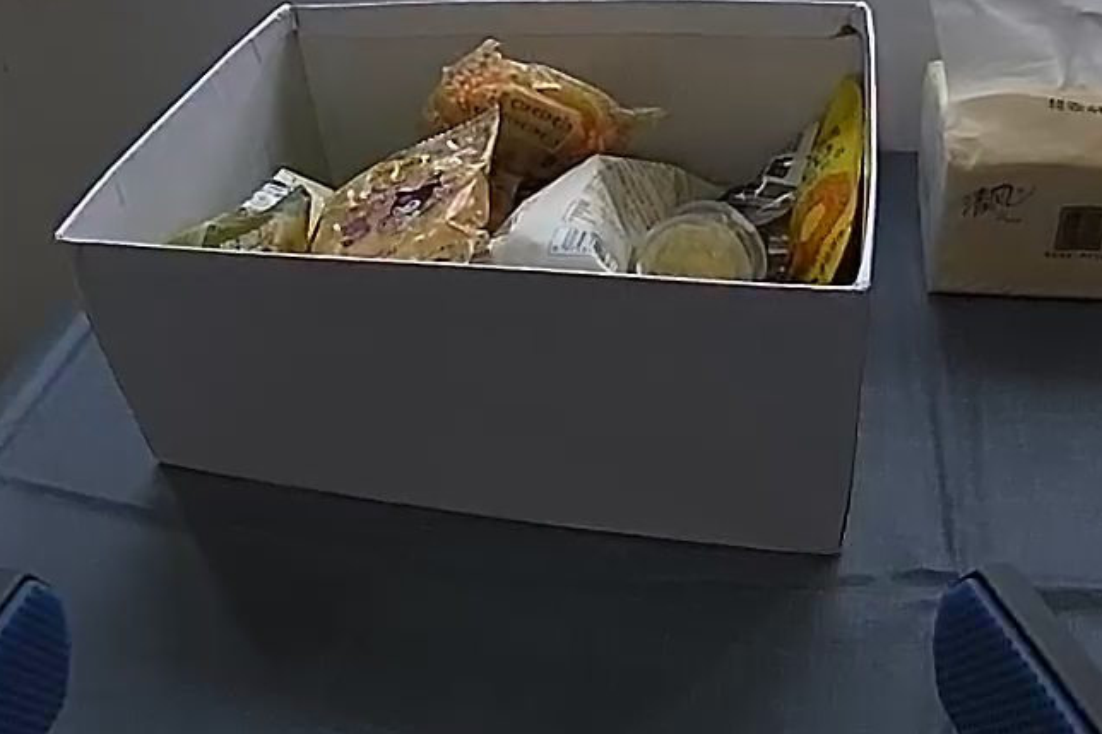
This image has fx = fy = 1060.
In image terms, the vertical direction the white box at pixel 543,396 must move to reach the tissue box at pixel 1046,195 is up.
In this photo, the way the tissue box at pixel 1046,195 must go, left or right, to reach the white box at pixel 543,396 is left.
